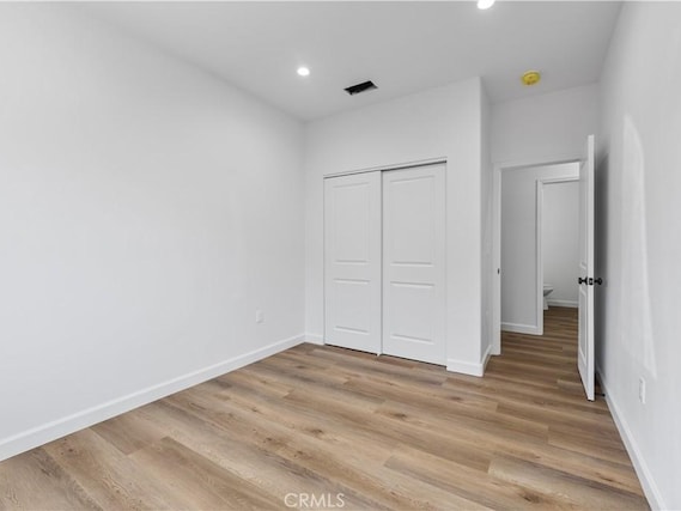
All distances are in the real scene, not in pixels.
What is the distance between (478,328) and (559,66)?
90.9 inches

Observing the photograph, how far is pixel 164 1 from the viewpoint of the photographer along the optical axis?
2135 millimetres

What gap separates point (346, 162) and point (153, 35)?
1.97m

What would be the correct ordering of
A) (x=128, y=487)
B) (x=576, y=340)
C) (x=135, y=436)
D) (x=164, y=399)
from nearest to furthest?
(x=128, y=487) < (x=135, y=436) < (x=164, y=399) < (x=576, y=340)

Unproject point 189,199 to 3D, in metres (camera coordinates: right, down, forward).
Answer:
(-1.24, -0.46, 2.81)

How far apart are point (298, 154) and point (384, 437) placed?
308 cm

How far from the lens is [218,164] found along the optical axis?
9.96 feet

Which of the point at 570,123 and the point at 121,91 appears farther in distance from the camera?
the point at 570,123

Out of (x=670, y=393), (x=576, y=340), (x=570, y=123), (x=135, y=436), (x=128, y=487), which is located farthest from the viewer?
(x=576, y=340)

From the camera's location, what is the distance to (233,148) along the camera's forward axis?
317 centimetres

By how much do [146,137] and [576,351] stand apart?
14.8 feet

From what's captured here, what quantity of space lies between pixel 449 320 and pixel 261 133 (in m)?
2.63

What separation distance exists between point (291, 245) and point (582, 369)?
300cm

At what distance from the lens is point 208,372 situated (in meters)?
2.96

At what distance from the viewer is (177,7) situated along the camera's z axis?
85.9 inches

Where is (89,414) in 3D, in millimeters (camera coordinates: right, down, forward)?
(-1618, 1027, 2220)

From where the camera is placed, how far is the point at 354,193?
12.2 ft

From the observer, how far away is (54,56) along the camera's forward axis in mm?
2087

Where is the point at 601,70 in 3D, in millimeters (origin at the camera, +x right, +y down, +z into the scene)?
(2200, -1563, 2747)

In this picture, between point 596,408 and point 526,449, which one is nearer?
point 526,449

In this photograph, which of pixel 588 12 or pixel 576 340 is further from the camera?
pixel 576 340

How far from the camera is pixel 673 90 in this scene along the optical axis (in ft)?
4.26

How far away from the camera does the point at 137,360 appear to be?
8.16ft
